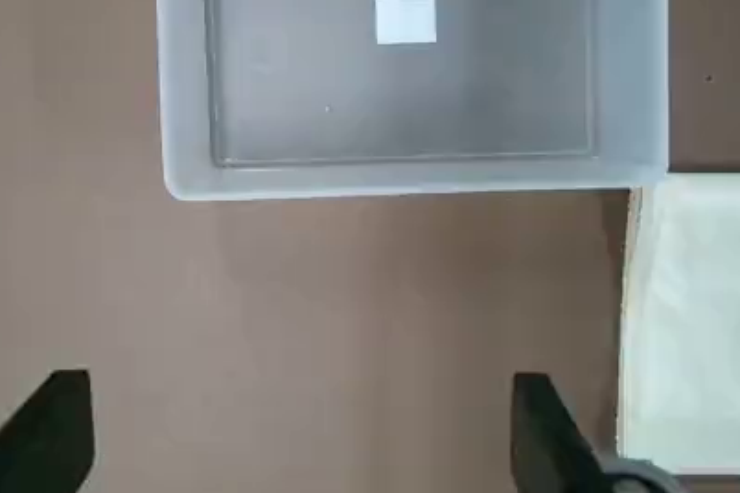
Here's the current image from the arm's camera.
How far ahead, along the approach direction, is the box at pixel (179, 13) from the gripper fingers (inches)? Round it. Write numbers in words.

Thirteen inches

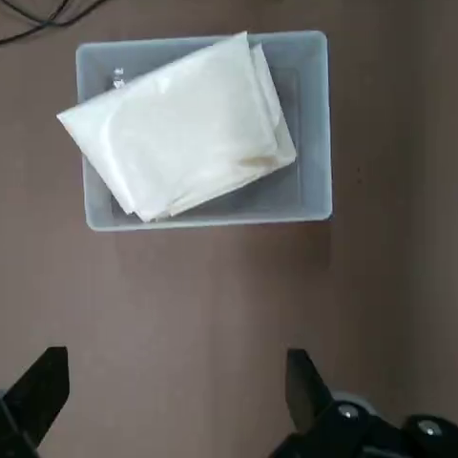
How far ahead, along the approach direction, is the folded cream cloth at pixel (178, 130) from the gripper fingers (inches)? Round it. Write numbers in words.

Thirteen inches

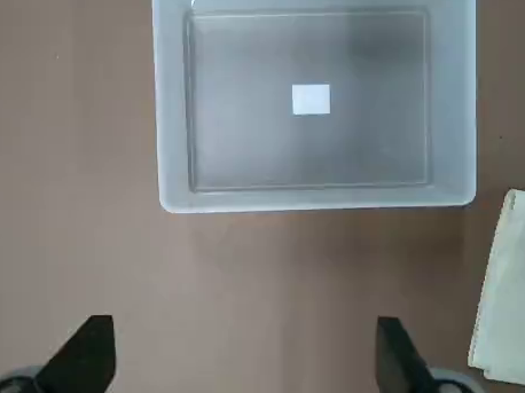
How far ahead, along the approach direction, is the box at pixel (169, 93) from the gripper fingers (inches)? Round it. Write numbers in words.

Thirteen inches

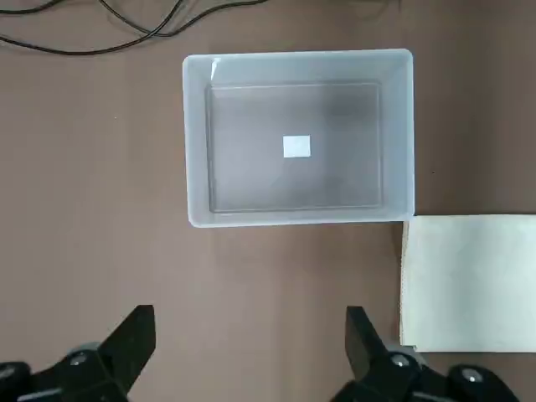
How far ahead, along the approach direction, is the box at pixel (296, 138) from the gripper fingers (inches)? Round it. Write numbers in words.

Seventeen inches

